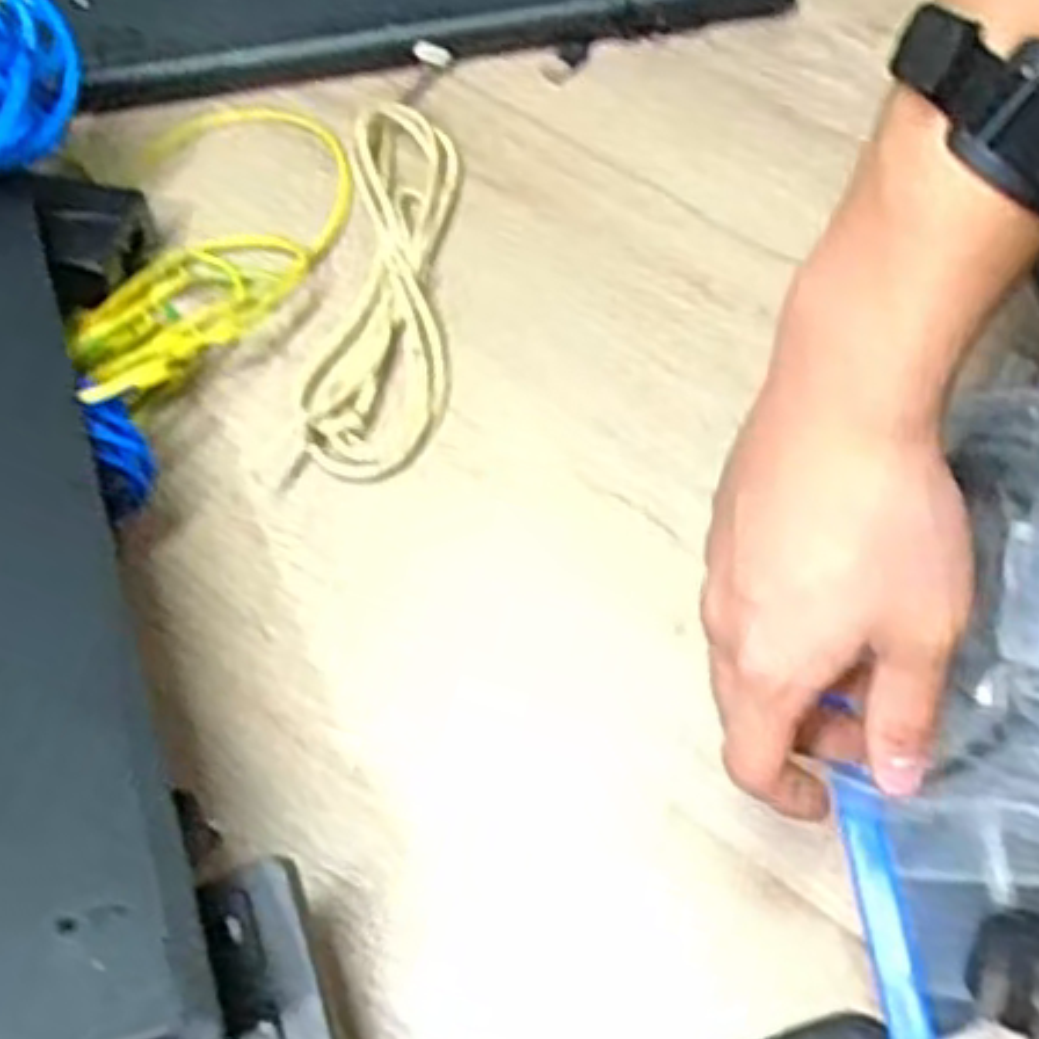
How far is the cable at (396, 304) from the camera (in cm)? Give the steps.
Edges: (428, 116), (355, 484)
Actual span ≈ 19.4 cm
Span in the image = √((428 - 355)² + (484 - 116)²) = 375 px
Focal length ≈ 1410 px
Depth = focal length × actual span / span in the image = 1410 × 19.4 / 375 = 72.9 cm
